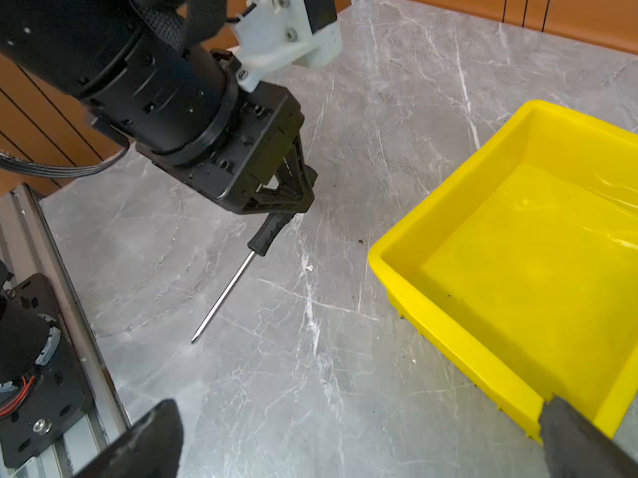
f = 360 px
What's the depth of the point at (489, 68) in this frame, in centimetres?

The camera is 50.1 centimetres from the point at (489, 68).

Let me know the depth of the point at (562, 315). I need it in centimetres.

The depth is 28.5 centimetres.

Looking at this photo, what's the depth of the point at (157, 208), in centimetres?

About 50.1 centimetres.

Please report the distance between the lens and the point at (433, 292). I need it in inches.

About 12.9 inches.

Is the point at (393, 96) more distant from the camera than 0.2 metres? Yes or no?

yes

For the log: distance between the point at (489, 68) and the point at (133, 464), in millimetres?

Straight line: 582 millimetres.

